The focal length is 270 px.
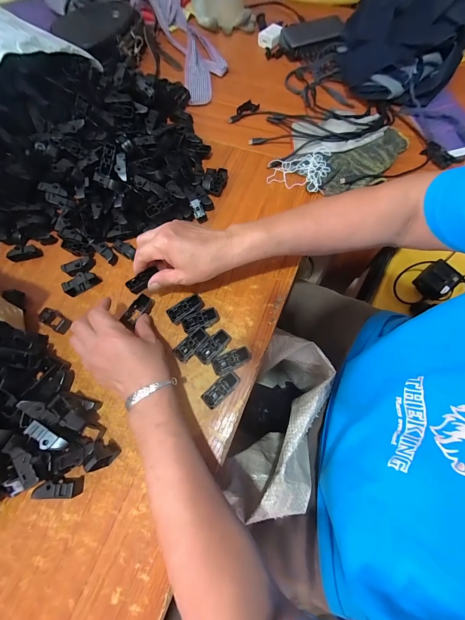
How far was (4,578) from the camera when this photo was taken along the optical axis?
0.29 metres

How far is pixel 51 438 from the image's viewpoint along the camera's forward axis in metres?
0.30

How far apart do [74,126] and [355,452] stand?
2.016ft

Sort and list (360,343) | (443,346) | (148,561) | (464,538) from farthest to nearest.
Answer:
(360,343) → (148,561) → (443,346) → (464,538)

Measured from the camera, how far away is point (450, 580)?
0.543ft

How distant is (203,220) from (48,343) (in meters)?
0.29

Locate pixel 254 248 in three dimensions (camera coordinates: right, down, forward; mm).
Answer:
(26, -73, 315)

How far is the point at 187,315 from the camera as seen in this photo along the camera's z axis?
1.190ft

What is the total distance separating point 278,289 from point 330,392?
0.538ft

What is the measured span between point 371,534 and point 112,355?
285 millimetres

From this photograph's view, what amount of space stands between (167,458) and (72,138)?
0.51 meters

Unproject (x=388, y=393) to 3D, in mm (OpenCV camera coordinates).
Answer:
(168, 90, 285)

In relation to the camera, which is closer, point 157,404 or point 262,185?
point 157,404

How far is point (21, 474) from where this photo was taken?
0.29 m

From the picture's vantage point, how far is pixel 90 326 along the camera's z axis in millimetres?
302

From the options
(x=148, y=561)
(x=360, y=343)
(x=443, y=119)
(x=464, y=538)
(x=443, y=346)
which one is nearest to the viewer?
(x=464, y=538)

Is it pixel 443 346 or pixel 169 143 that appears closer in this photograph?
pixel 443 346

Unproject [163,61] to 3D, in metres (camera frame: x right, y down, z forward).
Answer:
(-0.151, -0.541, 0.577)

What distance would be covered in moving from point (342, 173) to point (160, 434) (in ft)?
1.52

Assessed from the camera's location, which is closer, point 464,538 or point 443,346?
point 464,538

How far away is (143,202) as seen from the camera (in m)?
0.41

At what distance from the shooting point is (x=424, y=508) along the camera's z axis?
203 mm

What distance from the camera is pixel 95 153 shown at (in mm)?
426
